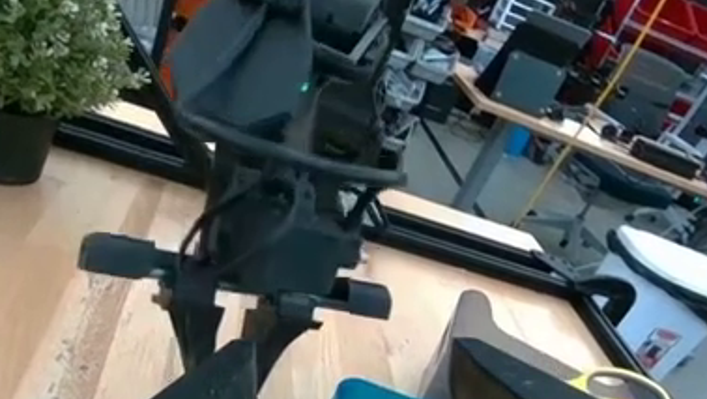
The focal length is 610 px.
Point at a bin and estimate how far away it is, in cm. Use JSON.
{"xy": [691, 291], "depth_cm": 187.3}
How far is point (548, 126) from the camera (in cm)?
222.0
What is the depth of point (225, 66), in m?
0.26
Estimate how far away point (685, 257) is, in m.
2.05
